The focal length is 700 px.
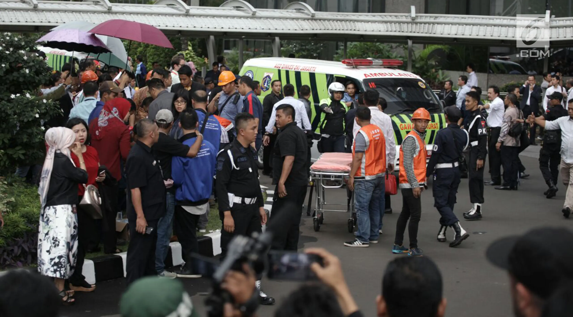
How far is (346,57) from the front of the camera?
22.0 metres

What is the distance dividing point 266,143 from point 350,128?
1.70m

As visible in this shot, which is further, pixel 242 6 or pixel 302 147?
pixel 242 6

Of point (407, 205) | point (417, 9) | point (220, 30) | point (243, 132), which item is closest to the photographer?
point (243, 132)

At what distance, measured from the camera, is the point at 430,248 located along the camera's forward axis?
911 cm

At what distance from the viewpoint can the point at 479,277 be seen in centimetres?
783

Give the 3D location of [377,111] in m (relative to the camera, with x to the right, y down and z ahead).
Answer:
(1.31, -0.69, 10.19)

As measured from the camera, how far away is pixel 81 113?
9.14 metres

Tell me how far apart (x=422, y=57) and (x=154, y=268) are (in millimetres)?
18373

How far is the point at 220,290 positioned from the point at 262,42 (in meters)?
23.3

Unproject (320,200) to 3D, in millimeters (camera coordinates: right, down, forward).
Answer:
(496, 602, 10180)

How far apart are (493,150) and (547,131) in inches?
51.7

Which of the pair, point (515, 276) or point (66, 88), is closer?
point (515, 276)

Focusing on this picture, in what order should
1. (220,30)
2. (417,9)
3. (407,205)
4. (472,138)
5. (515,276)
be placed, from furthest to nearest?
(417,9) → (220,30) → (472,138) → (407,205) → (515,276)

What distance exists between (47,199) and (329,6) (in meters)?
24.6

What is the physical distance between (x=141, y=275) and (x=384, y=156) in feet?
12.0

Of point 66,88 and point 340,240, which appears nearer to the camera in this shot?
point 340,240

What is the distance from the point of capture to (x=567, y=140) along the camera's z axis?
1083 centimetres

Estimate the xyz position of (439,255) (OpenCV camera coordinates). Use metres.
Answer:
(1.91, 1.21, 8.77)

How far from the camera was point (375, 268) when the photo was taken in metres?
8.20

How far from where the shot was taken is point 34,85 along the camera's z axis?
9016 mm

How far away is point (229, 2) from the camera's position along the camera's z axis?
20.2m

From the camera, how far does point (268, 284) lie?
25.0 feet
